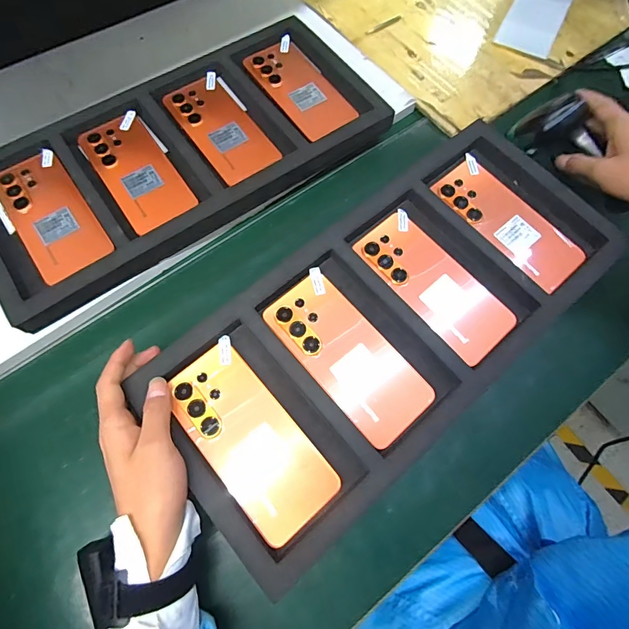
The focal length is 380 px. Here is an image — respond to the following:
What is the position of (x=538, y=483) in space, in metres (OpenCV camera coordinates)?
(0.271, 0.204, 0.462)

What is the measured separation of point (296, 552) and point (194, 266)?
30.8 cm

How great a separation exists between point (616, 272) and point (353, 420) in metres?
0.388

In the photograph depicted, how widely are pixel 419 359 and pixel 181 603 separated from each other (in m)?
0.285

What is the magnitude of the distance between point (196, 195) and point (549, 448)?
0.637m

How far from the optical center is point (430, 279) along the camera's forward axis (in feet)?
1.304

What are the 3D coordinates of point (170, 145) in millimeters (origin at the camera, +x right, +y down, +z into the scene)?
(-175, -206, 464)

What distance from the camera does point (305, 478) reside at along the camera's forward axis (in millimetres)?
328

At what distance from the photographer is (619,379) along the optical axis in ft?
3.099

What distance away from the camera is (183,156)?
459 mm

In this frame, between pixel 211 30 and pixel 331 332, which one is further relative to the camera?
pixel 211 30

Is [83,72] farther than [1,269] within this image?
Yes

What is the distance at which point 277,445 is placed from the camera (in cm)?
33.7

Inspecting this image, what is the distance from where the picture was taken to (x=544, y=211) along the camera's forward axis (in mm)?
441

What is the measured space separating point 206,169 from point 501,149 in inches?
13.67

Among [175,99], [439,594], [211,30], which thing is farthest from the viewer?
[211,30]

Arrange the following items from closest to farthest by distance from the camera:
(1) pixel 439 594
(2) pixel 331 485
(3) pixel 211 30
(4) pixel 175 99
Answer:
(2) pixel 331 485 < (1) pixel 439 594 < (4) pixel 175 99 < (3) pixel 211 30

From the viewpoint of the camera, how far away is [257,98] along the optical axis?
19.54 inches

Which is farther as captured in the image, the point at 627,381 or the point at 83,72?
the point at 627,381

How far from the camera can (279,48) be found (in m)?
0.524

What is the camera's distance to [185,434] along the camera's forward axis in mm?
331

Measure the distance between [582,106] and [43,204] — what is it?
24.47 inches

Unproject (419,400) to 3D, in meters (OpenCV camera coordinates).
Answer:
(0.098, 0.080, 0.356)
